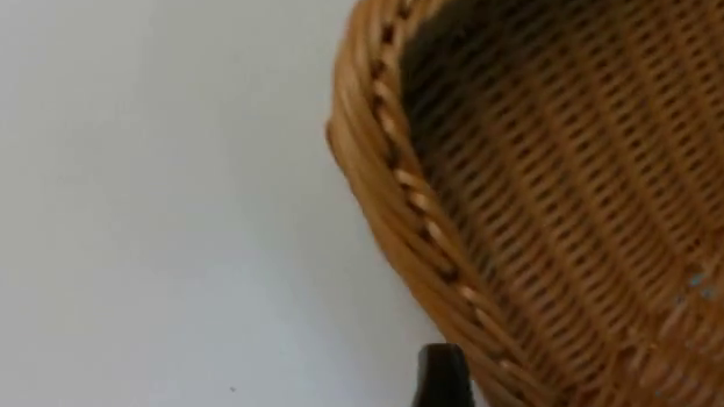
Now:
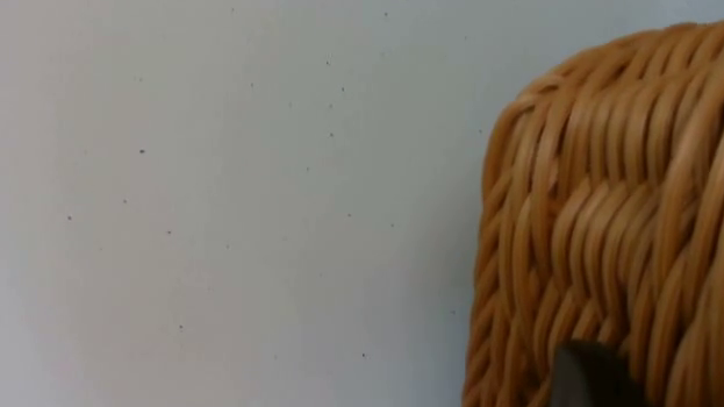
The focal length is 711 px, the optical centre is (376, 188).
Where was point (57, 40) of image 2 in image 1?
out of view
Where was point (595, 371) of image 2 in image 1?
on the gripper
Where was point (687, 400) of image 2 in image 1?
on the gripper
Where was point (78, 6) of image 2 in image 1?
out of view
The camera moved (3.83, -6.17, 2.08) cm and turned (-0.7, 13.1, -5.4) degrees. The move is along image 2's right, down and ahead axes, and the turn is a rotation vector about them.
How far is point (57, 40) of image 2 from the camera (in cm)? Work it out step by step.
Same point in image 1: out of view, so can't triangulate
Depth ≈ 19.5 cm
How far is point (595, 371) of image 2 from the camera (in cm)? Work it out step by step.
Same point in image 1: it moves with the camera, so can't triangulate
Depth ≈ 10.4 cm
